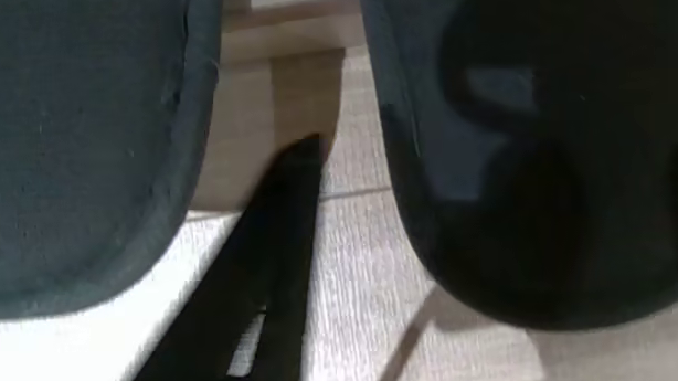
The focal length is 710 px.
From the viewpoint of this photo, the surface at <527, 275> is 14 cm away.
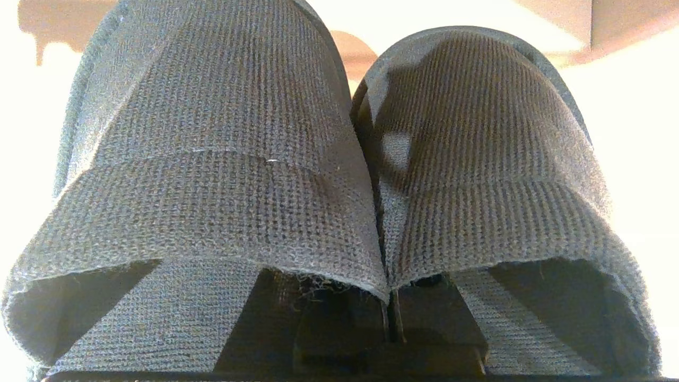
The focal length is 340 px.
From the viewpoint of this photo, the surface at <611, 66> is 37 cm away.
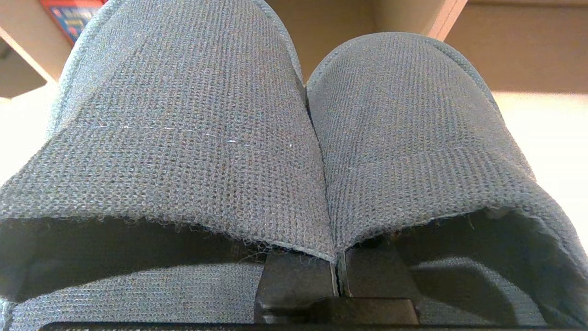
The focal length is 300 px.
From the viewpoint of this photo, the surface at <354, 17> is 77 cm away.
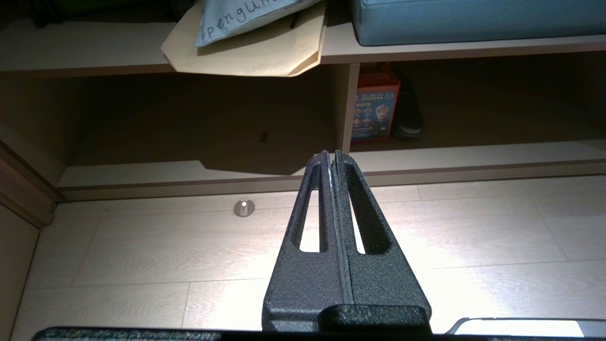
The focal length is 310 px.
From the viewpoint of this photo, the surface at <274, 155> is 89 cm away.
